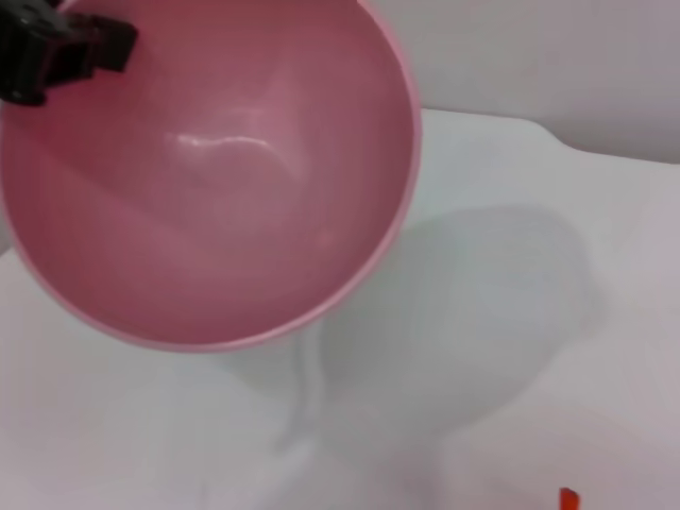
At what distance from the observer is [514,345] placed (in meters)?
0.313

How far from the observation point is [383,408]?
0.315 meters

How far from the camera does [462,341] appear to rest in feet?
1.068

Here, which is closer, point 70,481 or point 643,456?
point 643,456

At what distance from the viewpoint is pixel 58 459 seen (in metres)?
0.366

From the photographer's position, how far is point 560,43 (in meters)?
0.386

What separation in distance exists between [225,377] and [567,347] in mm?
186

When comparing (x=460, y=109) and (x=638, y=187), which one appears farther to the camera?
(x=460, y=109)

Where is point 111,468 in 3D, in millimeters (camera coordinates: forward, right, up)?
(347, -126, -113)

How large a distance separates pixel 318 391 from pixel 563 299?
0.133 metres

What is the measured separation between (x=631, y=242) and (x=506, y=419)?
11.8cm

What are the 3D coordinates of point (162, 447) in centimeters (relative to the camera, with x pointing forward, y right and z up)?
(34.5, -9.9, -10.2)

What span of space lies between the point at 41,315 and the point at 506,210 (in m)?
0.339

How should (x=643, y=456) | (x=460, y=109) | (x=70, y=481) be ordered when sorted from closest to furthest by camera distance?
1. (x=643, y=456)
2. (x=70, y=481)
3. (x=460, y=109)

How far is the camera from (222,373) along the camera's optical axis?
37.0 centimetres

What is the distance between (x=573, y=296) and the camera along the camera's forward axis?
321 millimetres

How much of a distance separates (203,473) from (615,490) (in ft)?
0.627

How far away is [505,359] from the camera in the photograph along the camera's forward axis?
0.309 meters

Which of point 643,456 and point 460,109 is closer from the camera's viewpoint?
point 643,456

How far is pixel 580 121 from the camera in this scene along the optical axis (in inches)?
16.52

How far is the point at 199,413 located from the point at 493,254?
0.607 feet

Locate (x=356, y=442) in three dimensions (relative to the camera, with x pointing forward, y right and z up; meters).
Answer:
(0.307, 0.004, -0.088)

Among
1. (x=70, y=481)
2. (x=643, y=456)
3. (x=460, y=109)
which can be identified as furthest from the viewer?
(x=460, y=109)
